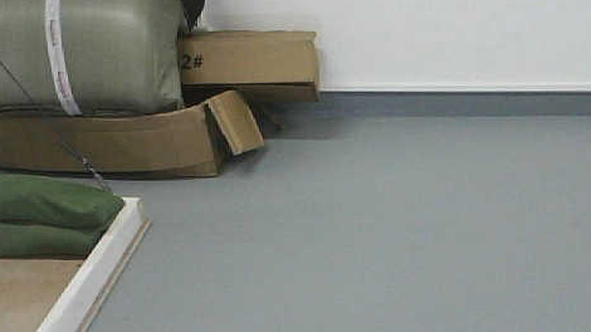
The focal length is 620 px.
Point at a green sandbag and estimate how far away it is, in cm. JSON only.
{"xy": [5, 198], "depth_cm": 166.7}
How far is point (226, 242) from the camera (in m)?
1.803
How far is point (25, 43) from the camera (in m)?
1.924
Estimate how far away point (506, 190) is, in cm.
202.1
